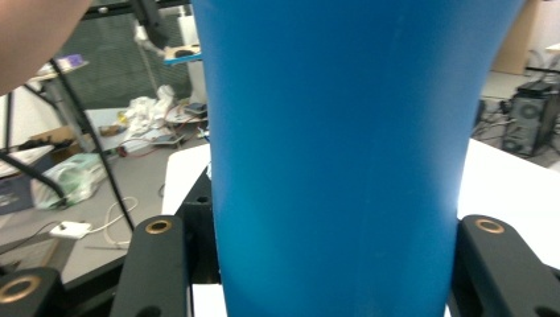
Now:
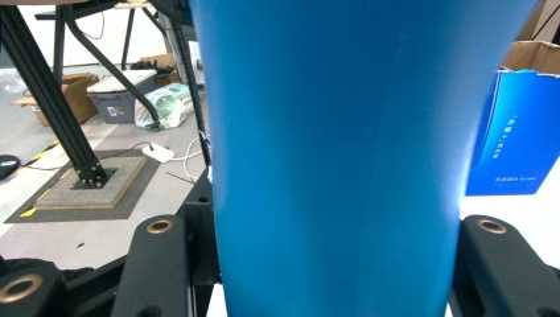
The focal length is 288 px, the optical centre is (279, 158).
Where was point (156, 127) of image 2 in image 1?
[63, 204]
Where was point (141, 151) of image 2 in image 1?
[50, 233]
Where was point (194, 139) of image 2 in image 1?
[112, 205]
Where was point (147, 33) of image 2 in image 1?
[32, 111]
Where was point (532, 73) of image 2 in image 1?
hidden
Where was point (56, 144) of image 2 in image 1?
out of view
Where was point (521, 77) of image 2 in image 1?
hidden
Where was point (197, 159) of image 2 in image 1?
[119, 224]
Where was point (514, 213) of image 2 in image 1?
hidden
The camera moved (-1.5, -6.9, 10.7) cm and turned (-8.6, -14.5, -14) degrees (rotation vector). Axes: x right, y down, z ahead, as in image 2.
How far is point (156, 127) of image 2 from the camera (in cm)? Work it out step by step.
Same point in image 1: (63, 204)
Lens distortion: small
With the camera's turn undone = (63, 204) rotated by (8.6, 14.5, 14) degrees = (161, 119)
Parallax in y = 119 - 127 = -8 px, too small to triangulate
Depth by eye ≈ 215.6 cm
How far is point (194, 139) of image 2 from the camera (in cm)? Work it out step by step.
Same point in image 1: (112, 205)
Lens distortion: small
With the camera's turn undone = (112, 205) rotated by (8.6, 14.5, 14) degrees = (198, 130)
Parallax in y = 130 - 139 = -9 px, too small to triangulate
Depth by eye ≈ 197.6 cm
